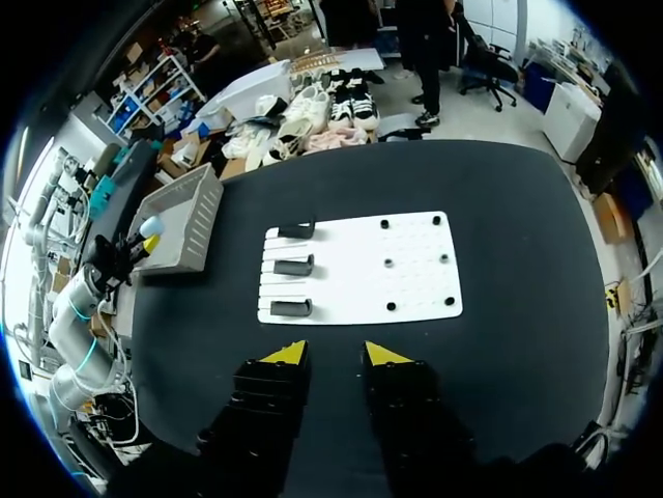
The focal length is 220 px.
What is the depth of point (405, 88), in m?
1.613
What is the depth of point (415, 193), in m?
0.336
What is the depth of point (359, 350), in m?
0.277
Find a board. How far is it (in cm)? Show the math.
Pixel: (356, 266)
Endpoints: (352, 218), (361, 324)
Span in the image = √((361 - 352)² + (324 - 218)²) = 106 px
Real span ≈ 15.9 cm
Depth = focal length · real span / span in the image = 220 · 15.9 / 106 = 33.0 cm
